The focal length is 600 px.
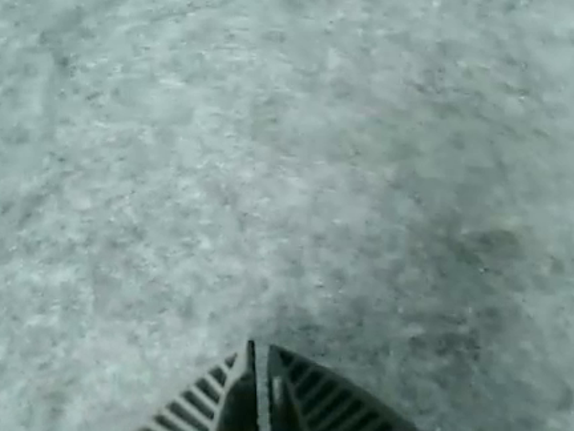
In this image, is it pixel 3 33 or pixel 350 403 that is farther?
pixel 3 33

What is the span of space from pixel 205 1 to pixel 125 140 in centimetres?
4.8

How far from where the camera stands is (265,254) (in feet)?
0.509

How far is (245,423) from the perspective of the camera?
11.5cm

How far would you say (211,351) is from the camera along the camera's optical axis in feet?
0.482

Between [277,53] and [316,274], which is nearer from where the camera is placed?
[316,274]

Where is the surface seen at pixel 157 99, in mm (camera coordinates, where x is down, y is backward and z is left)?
(-32, -169, 35)

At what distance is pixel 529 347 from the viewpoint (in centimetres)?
14.8

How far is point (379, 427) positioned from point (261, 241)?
7.1 centimetres

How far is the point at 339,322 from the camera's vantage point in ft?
0.492

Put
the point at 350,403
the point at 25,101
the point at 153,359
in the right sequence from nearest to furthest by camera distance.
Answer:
1. the point at 350,403
2. the point at 153,359
3. the point at 25,101

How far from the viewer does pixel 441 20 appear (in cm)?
18.0

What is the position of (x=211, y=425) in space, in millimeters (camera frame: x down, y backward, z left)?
(35, -99, 13)

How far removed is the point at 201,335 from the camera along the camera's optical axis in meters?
0.148

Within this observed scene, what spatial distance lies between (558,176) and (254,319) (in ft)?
0.304

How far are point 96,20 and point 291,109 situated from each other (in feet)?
0.200

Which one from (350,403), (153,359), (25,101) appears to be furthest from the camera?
(25,101)

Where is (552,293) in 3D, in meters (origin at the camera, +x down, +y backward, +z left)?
(0.020, -0.153, -0.070)

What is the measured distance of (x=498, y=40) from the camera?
178 mm

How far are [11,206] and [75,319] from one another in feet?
0.113

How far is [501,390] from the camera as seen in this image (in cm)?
14.5

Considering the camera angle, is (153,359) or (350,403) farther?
(153,359)
